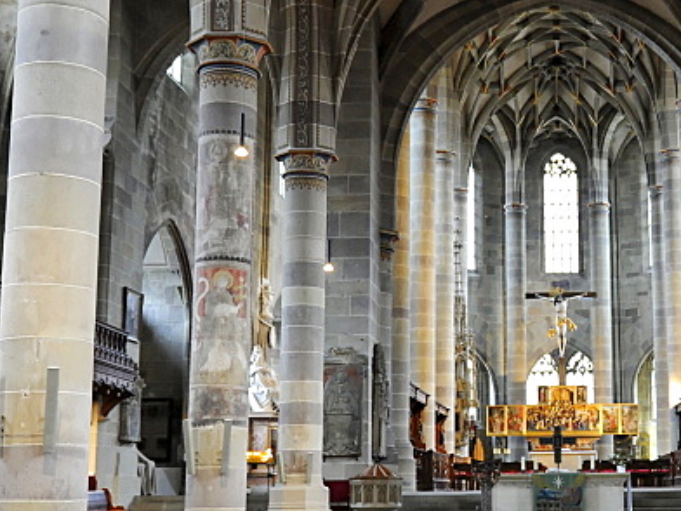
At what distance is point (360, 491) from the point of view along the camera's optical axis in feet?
61.3

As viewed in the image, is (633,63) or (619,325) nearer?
(633,63)

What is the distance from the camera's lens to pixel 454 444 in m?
35.9

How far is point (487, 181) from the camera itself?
45104mm

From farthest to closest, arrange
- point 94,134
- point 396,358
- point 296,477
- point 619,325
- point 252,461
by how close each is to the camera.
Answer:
point 619,325 > point 396,358 > point 252,461 > point 296,477 > point 94,134

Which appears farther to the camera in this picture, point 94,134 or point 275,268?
point 275,268

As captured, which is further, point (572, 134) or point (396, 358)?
point (572, 134)

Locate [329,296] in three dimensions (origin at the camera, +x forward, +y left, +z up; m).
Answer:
(24.39, 0.19, -0.86)

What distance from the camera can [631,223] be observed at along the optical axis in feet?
145

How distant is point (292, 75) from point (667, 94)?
673 inches

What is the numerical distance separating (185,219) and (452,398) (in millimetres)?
9988

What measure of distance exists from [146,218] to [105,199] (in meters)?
2.90

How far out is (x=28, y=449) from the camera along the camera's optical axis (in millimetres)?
9148

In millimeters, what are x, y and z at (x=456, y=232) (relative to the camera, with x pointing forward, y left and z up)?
(36788, -3720, 753)

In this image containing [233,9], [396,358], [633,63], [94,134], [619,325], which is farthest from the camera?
[619,325]

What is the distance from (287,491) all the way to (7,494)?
31.6ft

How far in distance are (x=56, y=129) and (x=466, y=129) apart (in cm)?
3017

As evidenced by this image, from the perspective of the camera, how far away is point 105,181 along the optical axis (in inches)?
1006

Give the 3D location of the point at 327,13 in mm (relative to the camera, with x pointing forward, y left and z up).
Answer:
(21036, 177, 4321)

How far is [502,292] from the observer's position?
44.0 m

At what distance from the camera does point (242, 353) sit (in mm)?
14481

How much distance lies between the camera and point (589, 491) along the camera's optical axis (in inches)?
794

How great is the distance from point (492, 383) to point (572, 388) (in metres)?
16.6
